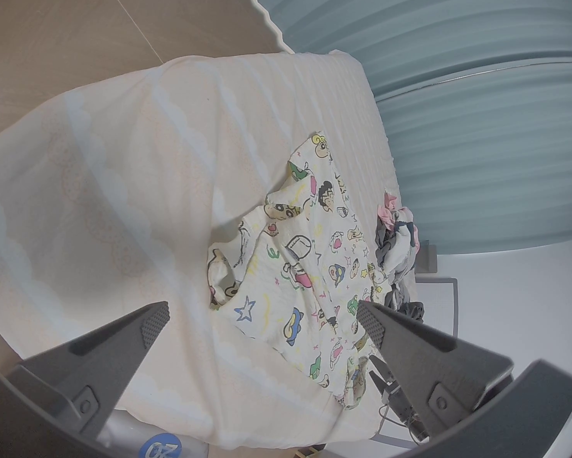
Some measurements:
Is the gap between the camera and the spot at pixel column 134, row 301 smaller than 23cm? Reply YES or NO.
YES
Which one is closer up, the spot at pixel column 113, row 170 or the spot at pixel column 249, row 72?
The spot at pixel column 113, row 170
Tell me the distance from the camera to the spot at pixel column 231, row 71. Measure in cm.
19.4cm
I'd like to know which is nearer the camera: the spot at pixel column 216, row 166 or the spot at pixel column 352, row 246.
The spot at pixel column 216, row 166
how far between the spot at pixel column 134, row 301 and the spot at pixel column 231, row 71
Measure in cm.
26.2cm
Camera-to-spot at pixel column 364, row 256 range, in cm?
47.1cm
